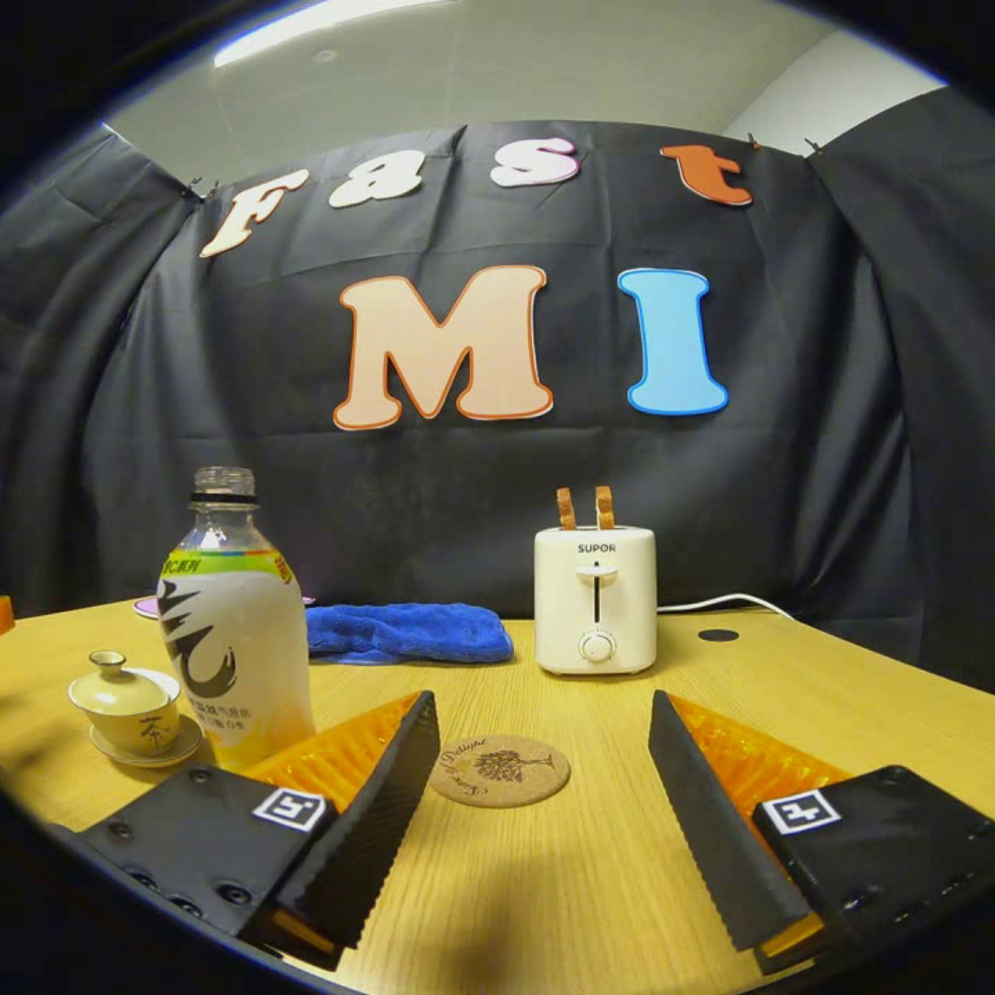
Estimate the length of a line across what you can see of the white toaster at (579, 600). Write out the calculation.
Real size ≈ 14.5 cm
Endpoints: (535, 600), (655, 600)
Size in the image = 655 − 535 = 120 px
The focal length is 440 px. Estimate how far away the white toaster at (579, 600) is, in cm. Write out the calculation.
Depth = focal length × real size / size in the image = 440 × 14.5 / 120 = 53.2 cm
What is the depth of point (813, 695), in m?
0.390
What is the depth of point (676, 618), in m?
0.802
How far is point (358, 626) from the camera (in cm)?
55.7
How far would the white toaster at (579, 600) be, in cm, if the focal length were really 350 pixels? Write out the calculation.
Depth = focal length × real size / size in the image = 350 × 14.5 / 120 = 42.3 cm
